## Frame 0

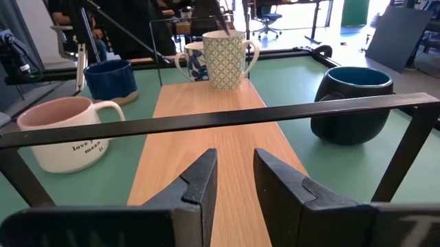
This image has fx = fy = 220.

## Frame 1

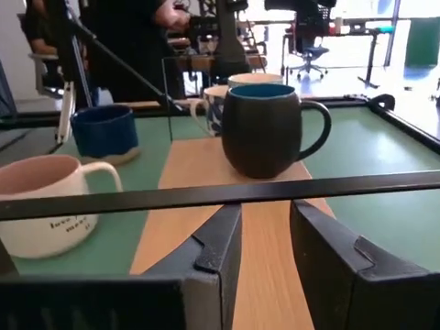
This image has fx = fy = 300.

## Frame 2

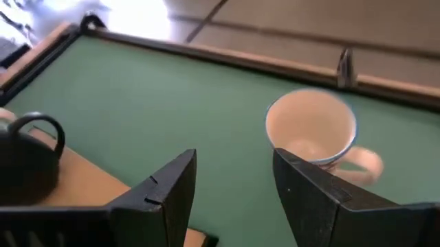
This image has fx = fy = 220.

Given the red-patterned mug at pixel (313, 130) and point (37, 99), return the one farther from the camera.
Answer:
Point (37, 99).
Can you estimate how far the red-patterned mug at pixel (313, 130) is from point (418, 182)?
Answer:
135 mm.
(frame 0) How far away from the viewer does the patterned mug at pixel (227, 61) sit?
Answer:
437 mm.
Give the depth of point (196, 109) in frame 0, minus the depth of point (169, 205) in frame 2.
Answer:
330 mm.
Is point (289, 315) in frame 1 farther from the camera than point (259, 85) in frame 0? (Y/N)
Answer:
N.
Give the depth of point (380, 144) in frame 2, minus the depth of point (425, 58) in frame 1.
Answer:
-3785 mm.
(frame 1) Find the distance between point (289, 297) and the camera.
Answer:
227 mm.
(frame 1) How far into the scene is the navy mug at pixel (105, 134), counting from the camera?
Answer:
593 mm.
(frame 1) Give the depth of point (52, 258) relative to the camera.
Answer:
346 mm.
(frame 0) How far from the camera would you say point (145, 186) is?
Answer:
239 mm.
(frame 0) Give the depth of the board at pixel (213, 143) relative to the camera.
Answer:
297 mm.
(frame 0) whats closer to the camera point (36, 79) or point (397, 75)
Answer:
Point (36, 79).
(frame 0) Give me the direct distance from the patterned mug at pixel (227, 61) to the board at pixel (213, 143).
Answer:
205 mm.
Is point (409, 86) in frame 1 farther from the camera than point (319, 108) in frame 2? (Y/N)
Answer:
Y.
